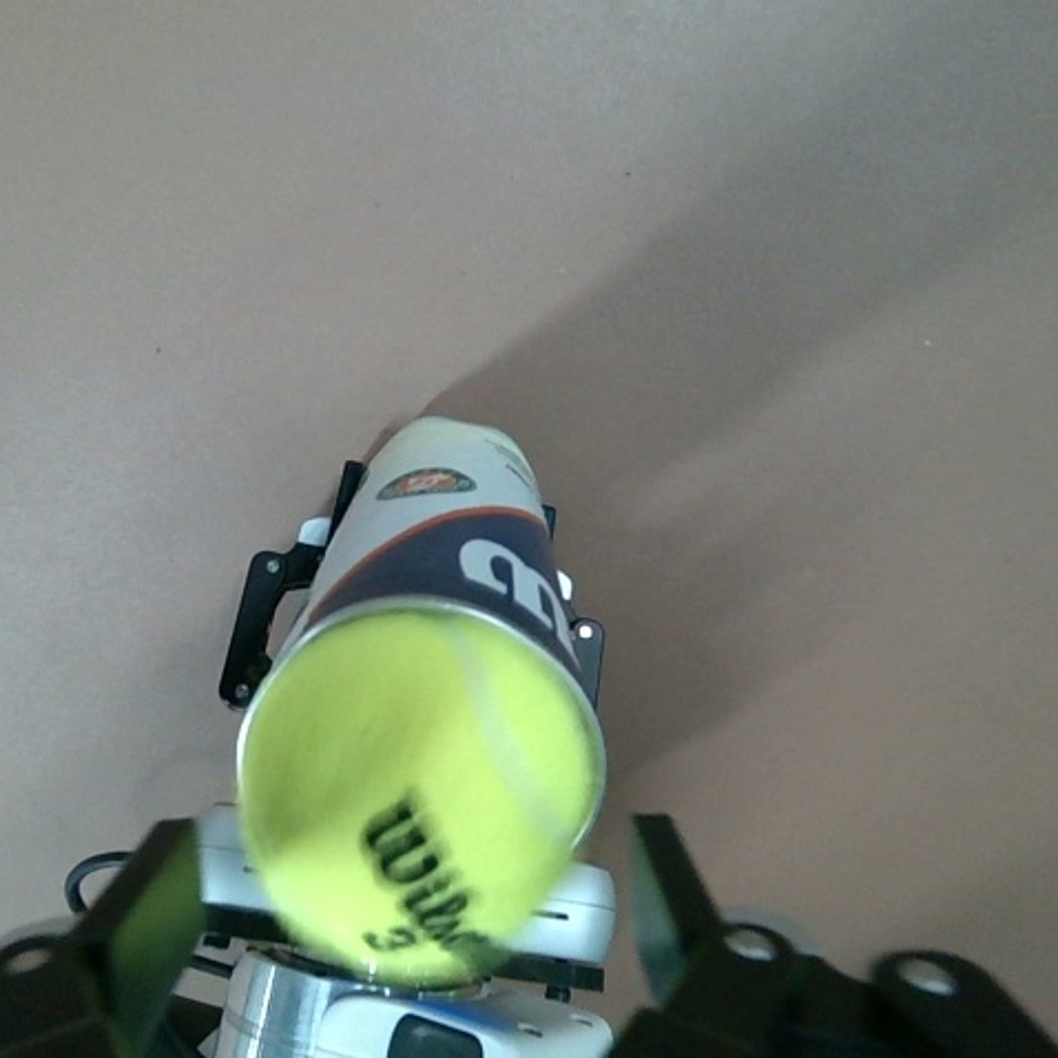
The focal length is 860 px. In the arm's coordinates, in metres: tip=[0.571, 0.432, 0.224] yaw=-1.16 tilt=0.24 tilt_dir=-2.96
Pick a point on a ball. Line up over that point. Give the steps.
Ball: pixel (423, 793)
Spot straight below the gripper: (415, 842)
Offset right in the image ≈ 0.004 m
Offset up in the image ≈ 0.028 m
Image right, in the arm's axes = (cos(yaw), sin(yaw)) = (cos(-1.16), sin(-1.16)) = (0.399, -0.917)
Image up, in the arm's axes = (-sin(yaw), cos(yaw)) = (0.917, 0.399)
Move = offset right * image right + offset up * image up = 0.004 * (0.399, -0.917) + 0.028 * (0.917, 0.399) = (0.027, 0.008) m
New position = tip + move = (0.571, 0.432) + (0.027, 0.008) = (0.598, 0.440) m
Length of the move = sqrt(0.027^2 + 0.008^2) = 0.028 m
Already lined up (within 0.02 m)? 0.028 >= 0.02, so no
